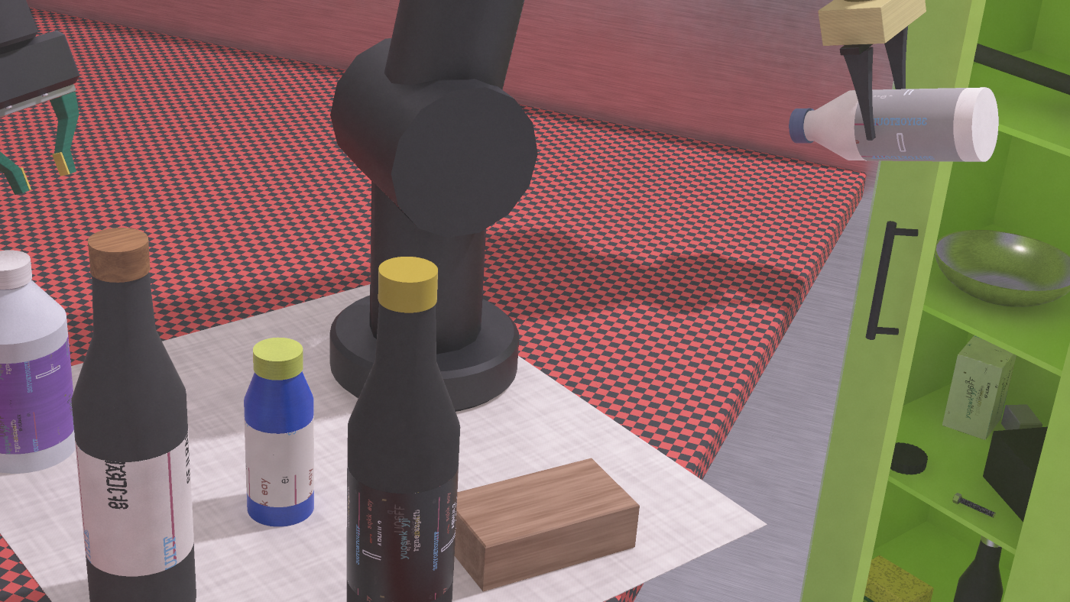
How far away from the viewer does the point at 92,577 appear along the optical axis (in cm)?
83.1

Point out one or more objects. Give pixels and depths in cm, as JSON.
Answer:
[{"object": "bottle", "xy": [403, 452], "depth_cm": 76.4}]

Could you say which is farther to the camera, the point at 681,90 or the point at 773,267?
the point at 681,90

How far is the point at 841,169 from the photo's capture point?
155.4 centimetres

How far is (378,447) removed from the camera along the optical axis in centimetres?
76.6

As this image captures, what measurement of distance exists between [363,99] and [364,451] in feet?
1.079

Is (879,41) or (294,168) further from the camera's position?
(294,168)

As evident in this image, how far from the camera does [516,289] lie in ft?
4.120

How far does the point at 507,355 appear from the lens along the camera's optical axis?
1.084 meters

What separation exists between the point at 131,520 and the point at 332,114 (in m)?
0.367

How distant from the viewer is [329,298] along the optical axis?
1218 mm

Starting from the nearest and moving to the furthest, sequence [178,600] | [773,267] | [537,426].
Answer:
1. [178,600]
2. [537,426]
3. [773,267]

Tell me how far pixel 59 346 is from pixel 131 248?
0.762 ft

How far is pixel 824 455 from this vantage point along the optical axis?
1.704 m

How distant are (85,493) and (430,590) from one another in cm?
19.5

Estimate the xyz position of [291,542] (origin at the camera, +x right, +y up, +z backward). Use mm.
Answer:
(-151, -150, -921)

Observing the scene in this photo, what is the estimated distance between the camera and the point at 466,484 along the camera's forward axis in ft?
3.246

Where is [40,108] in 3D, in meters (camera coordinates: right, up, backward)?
(-0.522, 0.203, -1.564)
